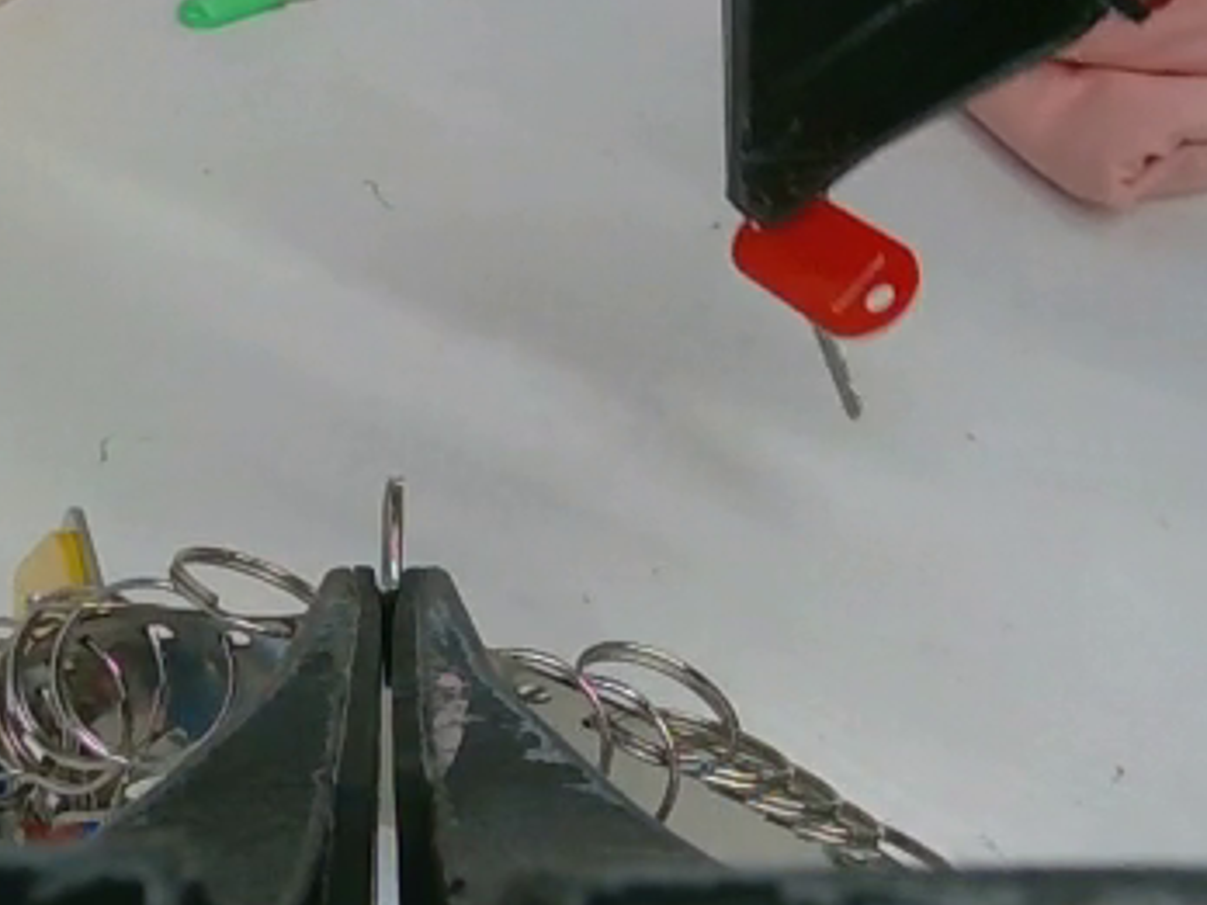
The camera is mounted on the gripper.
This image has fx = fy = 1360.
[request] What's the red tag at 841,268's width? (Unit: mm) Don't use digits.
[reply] Twenty-one millimetres
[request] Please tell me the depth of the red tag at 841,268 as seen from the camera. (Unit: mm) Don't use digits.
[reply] Two hundred sixty-three millimetres
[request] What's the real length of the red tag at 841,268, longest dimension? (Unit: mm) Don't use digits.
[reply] Thirty millimetres
